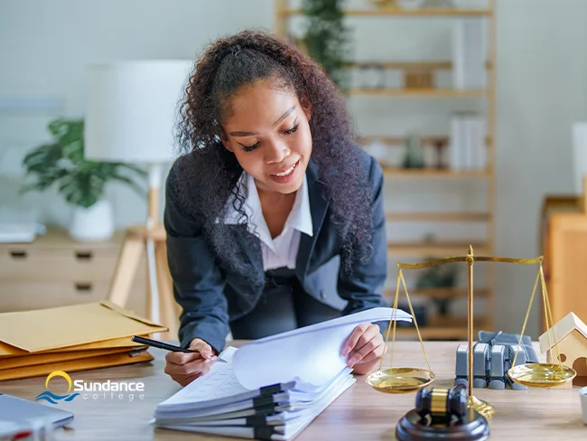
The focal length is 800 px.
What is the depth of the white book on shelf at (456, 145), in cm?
360.4
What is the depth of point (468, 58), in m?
3.551
